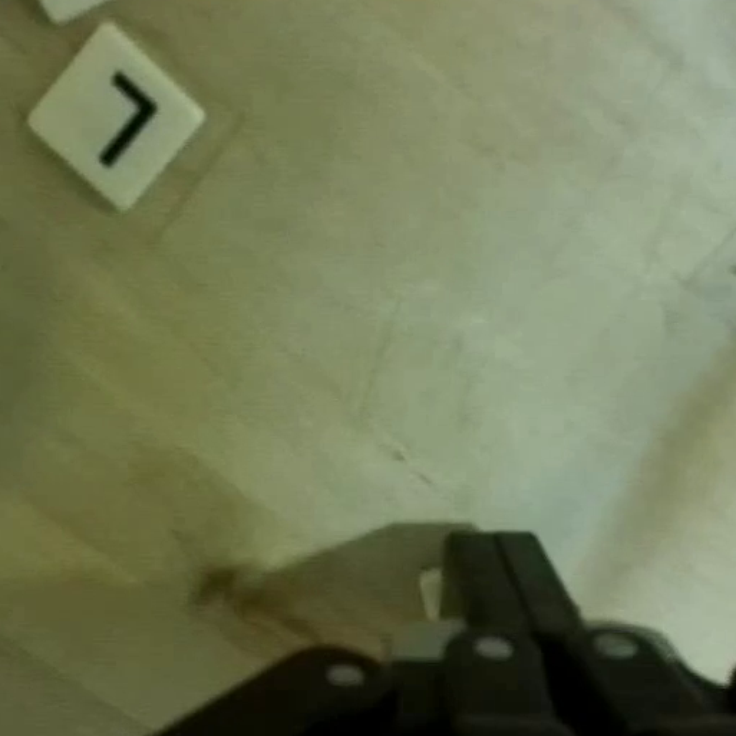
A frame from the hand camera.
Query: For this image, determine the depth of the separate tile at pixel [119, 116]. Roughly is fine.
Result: 15 centimeters
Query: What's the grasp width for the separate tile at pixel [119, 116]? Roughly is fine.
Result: 2 centimeters
